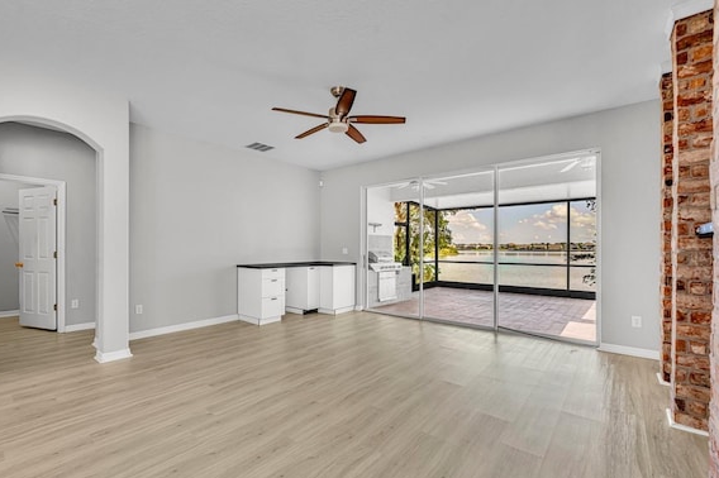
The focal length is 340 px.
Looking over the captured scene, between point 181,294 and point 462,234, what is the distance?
453 centimetres

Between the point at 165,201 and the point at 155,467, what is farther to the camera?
the point at 165,201

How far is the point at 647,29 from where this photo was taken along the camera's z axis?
2656 mm

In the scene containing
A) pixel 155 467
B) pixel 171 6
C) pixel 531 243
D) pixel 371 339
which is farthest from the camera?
pixel 531 243

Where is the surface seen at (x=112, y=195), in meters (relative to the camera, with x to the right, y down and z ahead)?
(-2.59, -0.45, 3.49)

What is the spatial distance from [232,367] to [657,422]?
3.35 meters

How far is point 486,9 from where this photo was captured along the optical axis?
93.9 inches

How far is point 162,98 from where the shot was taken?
3.62 metres

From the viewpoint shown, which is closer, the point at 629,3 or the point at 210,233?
the point at 629,3

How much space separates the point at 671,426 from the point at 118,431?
355cm

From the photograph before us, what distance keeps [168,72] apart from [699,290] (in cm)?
438

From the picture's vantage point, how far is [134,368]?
126 inches

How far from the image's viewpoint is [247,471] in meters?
1.72

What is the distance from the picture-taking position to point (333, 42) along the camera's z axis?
2.69 metres

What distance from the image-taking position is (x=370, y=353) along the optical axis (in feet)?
12.3

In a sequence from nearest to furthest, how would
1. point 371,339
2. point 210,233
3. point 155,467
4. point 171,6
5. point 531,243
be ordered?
1. point 155,467
2. point 171,6
3. point 371,339
4. point 210,233
5. point 531,243

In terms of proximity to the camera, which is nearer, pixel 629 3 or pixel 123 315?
pixel 629 3

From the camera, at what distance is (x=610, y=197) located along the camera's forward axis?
396cm

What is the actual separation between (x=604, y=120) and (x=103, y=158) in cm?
551

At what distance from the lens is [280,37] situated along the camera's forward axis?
8.55 ft

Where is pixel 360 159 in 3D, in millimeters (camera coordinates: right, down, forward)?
(-1, -1409, 6180)

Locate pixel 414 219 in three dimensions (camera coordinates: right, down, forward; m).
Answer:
(1.06, -0.37, 6.70)

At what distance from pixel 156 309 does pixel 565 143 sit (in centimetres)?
564
